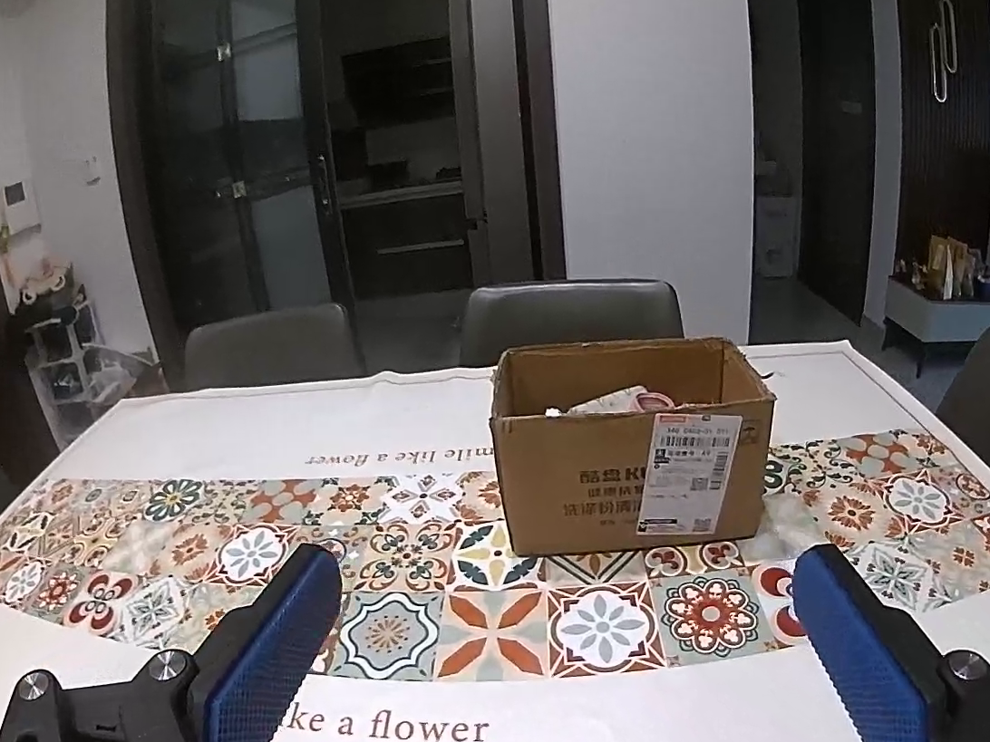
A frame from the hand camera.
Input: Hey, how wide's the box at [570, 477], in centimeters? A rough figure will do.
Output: About 23 cm.
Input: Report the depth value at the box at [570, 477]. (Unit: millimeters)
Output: About 458 mm.
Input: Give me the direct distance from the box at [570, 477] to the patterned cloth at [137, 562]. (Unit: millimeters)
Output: About 519 mm.
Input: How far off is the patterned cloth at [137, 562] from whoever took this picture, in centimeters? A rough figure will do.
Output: About 48 cm.
